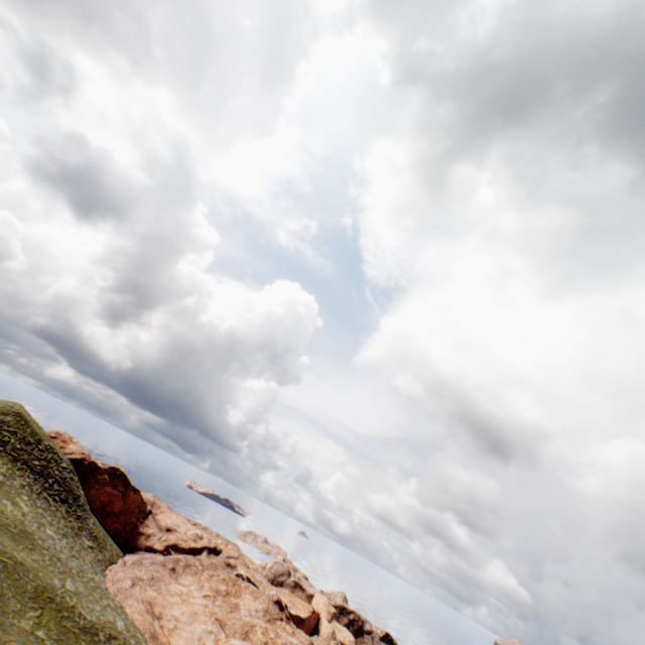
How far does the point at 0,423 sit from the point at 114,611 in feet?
80.6

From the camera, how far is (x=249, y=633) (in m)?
37.3

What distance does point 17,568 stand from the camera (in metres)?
20.5

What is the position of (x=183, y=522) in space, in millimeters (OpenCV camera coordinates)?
(-33381, 48191, 77688)

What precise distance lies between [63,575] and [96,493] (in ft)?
97.9

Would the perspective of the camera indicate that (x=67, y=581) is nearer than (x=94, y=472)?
Yes

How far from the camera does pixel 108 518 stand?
5172 centimetres

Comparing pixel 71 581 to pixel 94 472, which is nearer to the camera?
pixel 71 581

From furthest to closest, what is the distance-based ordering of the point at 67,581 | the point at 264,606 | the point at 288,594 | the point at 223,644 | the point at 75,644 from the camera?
1. the point at 288,594
2. the point at 264,606
3. the point at 223,644
4. the point at 67,581
5. the point at 75,644

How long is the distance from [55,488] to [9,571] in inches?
833

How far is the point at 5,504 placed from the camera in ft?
90.3

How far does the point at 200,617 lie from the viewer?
120 ft

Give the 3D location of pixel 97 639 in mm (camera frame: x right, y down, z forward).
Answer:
(-15049, 21177, 21547)

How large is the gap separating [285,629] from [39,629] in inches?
1735

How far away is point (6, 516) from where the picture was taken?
83.6 ft

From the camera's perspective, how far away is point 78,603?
74.9 ft

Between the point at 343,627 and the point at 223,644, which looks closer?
the point at 223,644

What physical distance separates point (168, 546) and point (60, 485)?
3168 centimetres

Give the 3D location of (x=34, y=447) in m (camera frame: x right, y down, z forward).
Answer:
(-33.96, 14.81, 38.06)

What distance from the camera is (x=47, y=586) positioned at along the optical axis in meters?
21.6

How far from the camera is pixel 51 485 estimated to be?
36.7m

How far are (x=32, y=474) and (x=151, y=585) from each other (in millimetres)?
18067

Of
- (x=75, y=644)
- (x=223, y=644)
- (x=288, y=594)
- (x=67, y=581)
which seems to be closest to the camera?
(x=75, y=644)
